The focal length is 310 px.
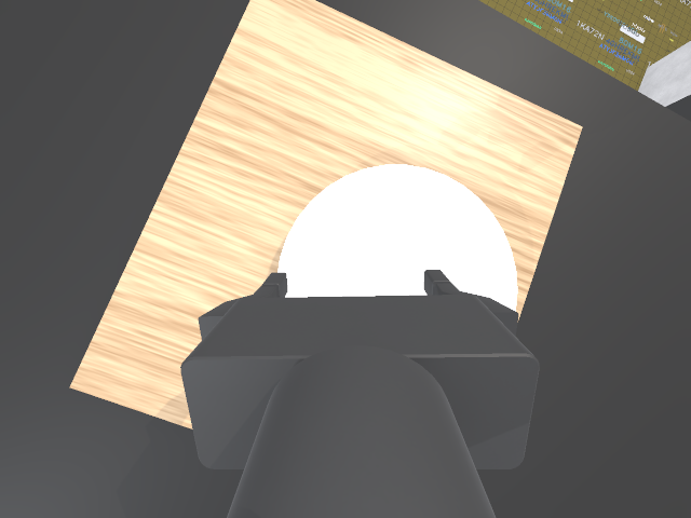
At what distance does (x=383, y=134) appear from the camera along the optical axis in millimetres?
264

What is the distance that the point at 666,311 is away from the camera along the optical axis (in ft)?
0.938

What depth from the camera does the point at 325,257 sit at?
0.802ft

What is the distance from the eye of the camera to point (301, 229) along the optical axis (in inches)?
9.11

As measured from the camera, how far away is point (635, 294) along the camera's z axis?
0.283m

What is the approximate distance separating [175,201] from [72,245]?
81 mm

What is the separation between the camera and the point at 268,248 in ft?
0.812

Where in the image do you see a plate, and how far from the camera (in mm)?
(397, 239), 256 mm

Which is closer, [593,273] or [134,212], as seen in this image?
[134,212]

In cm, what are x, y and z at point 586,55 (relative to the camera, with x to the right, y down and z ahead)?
(104.0, -87.7, 132.9)

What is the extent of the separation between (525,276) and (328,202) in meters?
0.184

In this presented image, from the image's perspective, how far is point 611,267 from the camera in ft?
0.926

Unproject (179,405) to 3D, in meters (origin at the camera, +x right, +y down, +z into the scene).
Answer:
(-0.125, 0.111, 0.233)

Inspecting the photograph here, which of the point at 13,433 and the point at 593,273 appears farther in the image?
the point at 593,273

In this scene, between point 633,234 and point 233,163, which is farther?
point 633,234

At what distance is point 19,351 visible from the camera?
0.225 meters

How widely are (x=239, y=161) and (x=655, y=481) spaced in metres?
0.457

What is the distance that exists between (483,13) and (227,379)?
36.3 centimetres
